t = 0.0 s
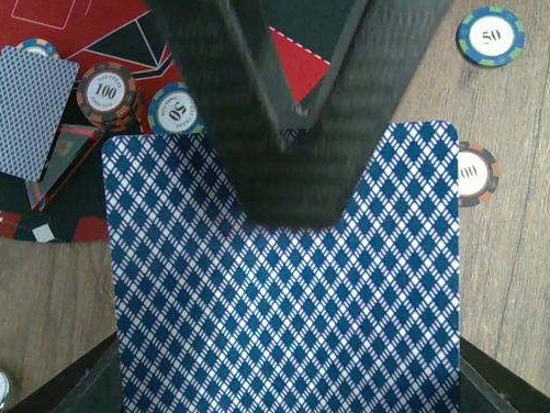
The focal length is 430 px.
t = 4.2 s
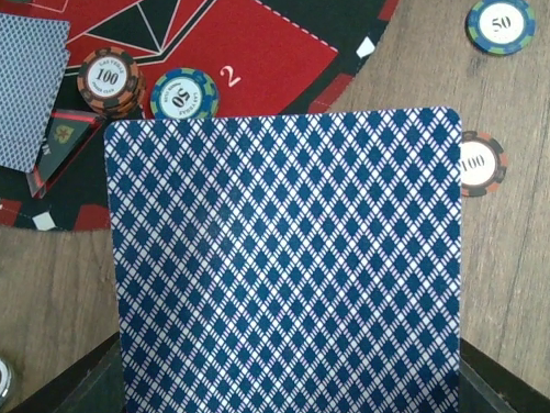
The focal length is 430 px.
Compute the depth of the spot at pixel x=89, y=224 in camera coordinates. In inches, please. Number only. 11.1
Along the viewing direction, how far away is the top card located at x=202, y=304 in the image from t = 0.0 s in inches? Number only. 3.0
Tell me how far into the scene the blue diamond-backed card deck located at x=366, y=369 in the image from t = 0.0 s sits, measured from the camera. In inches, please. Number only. 2.9
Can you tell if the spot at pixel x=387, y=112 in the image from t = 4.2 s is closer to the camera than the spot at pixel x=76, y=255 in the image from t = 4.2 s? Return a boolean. True
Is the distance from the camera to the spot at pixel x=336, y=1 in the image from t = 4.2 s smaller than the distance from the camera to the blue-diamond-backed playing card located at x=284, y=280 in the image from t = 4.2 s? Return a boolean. False
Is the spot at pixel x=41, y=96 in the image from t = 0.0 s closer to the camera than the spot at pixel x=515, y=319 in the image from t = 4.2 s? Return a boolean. False
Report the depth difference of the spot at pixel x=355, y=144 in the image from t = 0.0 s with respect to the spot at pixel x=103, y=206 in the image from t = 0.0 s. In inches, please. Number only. -8.8
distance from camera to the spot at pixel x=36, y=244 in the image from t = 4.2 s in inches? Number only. 11.4
